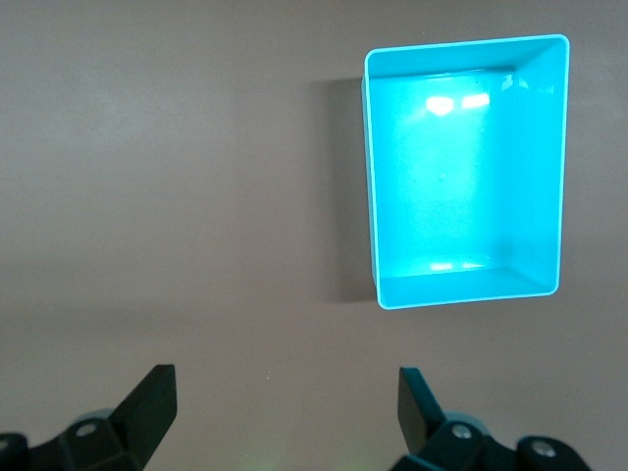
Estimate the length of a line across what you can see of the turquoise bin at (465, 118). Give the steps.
Physical size ≈ 32.2 cm
Opposite edges: (464, 42), (478, 299)
Size in pixels = √((478 − 464)² + (299 − 42)²) = 257 px
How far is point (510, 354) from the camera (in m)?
0.625
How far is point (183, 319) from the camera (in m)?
0.603
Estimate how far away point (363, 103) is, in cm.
52.3
